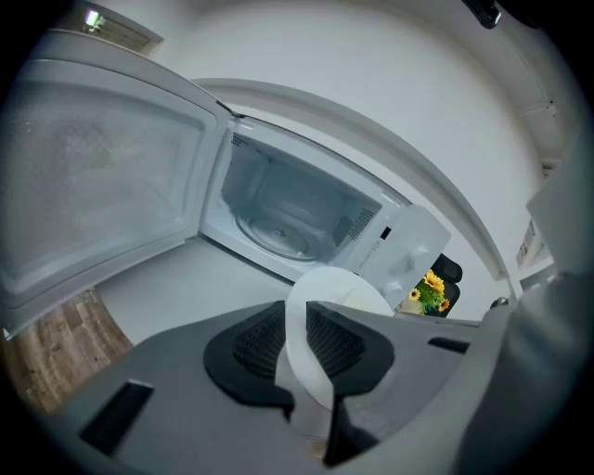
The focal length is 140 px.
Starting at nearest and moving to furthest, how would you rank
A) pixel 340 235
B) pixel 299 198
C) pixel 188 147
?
pixel 188 147 < pixel 340 235 < pixel 299 198

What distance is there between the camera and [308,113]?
0.174 metres

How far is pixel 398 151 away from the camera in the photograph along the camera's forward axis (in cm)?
17.4

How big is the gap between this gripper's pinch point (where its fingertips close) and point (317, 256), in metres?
0.253

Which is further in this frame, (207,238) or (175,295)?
(207,238)

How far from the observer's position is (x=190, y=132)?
0.446 ft

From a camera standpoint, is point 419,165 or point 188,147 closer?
point 188,147

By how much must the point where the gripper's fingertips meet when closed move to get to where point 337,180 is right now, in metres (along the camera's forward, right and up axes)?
(0.100, 0.057, 0.142)

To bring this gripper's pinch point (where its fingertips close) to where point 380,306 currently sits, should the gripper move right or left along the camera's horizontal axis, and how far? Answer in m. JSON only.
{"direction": "right", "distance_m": 0.100}

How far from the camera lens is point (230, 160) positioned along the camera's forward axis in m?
0.236

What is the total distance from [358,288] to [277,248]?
0.615 ft

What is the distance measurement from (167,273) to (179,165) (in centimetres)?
16.3

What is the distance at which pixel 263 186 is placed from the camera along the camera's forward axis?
48.0 centimetres

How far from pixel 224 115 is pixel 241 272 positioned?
27.2 centimetres

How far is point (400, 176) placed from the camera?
0.608ft

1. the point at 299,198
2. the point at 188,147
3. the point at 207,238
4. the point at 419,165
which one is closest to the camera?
the point at 188,147

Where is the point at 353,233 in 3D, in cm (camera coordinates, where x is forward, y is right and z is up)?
(28.2, 11.9, 0.5)

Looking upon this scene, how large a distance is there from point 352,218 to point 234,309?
1.010 feet

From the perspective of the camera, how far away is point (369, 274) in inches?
8.92

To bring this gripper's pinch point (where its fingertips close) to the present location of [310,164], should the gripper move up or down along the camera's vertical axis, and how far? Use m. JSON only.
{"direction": "up", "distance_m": 0.164}

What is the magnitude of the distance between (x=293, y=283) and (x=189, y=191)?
26.8cm

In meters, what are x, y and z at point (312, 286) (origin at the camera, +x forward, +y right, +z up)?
(0.143, 0.017, -0.054)

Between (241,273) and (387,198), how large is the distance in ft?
0.956

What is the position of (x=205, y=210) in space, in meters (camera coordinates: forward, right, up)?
(0.242, -0.176, 0.050)

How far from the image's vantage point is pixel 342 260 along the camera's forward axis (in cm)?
27.1

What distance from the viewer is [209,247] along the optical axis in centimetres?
26.7

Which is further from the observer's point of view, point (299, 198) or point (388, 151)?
point (299, 198)
